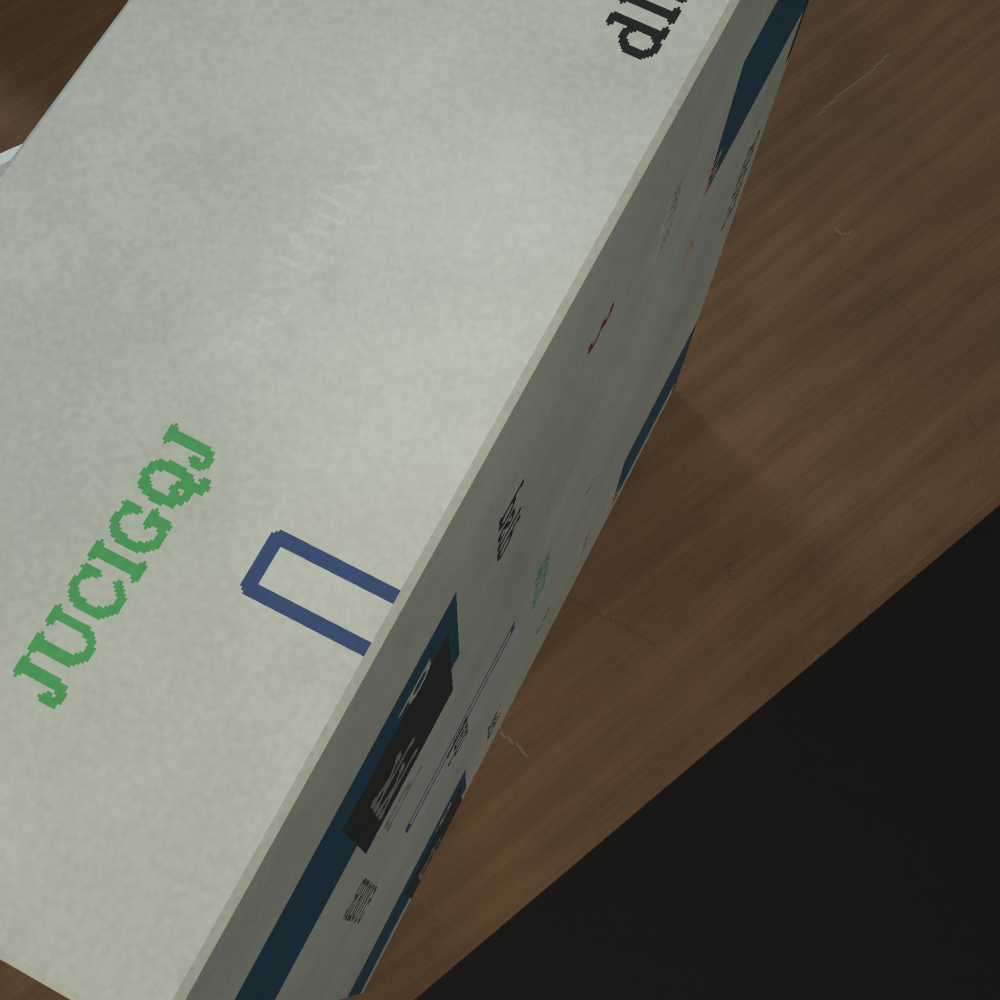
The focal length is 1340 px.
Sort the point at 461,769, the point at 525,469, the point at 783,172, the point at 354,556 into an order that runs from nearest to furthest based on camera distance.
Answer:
the point at 354,556, the point at 525,469, the point at 461,769, the point at 783,172

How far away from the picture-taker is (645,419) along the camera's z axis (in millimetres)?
306

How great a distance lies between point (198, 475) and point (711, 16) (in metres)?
0.07

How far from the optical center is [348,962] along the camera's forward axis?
0.767 ft

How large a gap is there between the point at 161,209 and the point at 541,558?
107 mm

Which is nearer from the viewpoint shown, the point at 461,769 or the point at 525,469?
the point at 525,469

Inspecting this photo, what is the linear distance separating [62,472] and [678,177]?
0.08m

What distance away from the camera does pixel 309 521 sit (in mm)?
121

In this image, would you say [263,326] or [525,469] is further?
[525,469]

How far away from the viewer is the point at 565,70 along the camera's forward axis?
0.451 ft

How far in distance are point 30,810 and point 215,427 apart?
0.122 feet

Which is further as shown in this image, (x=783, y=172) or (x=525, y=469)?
(x=783, y=172)

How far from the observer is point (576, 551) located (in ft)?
0.96

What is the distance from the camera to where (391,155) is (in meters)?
0.13

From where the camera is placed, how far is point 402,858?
0.784ft

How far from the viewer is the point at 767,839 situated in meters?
1.19

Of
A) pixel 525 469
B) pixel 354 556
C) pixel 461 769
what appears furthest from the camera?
pixel 461 769

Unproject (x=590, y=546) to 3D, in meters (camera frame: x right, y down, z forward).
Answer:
(0.022, 0.011, 0.332)

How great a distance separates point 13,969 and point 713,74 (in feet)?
0.85

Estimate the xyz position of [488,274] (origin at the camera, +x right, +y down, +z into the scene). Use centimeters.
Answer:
(-0.1, -2.2, 13.0)

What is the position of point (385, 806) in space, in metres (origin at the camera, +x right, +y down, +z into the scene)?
(-0.015, 0.041, 0.178)

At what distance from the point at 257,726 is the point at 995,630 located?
124.4 cm

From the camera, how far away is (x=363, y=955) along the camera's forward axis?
0.26 metres
